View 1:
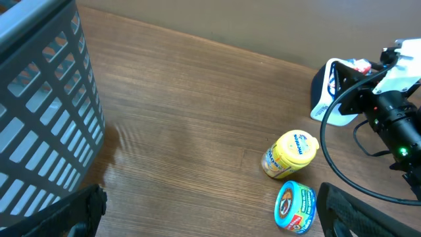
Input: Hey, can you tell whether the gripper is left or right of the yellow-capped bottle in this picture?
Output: left
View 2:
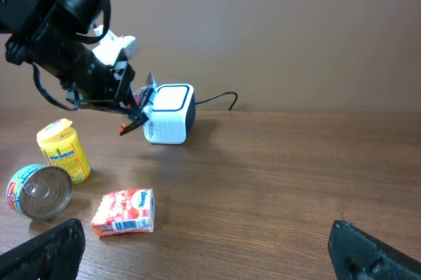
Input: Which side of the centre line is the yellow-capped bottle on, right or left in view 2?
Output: left
